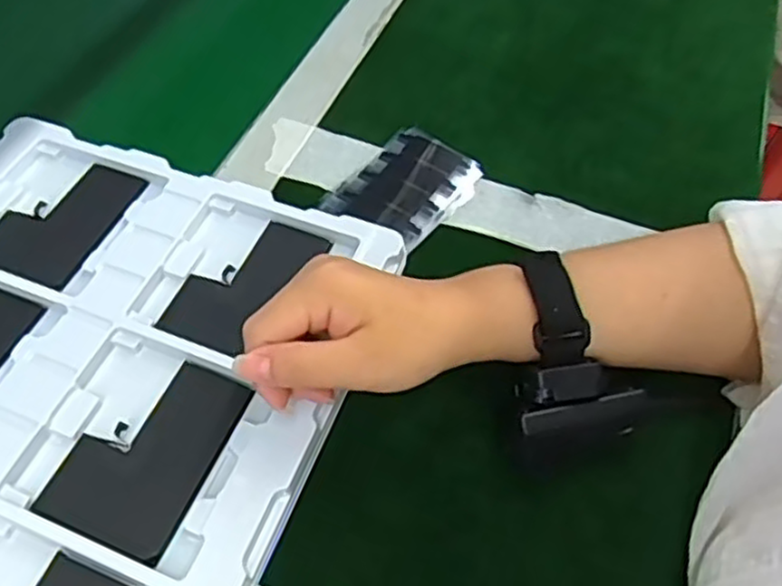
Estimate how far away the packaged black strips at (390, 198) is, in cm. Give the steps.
Edges: (318, 208), (481, 170)
Physical size ≈ 11.1 cm
Size in pixels = √((481 − 318)² + (208 − 170)²) = 167 px
Focal length ≈ 730 px
Depth = focal length × physical size ÷ size in pixels = 730 × 11.1 ÷ 167 = 48.5 cm
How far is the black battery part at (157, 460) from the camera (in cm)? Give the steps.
Edges: (193, 364), (91, 540)
Physical size ≈ 9.9 cm
Size in pixels = √((193 − 91)² + (540 − 364)²) = 203 px
Depth = focal length × physical size ÷ size in pixels = 730 × 9.9 ÷ 203 = 35.6 cm
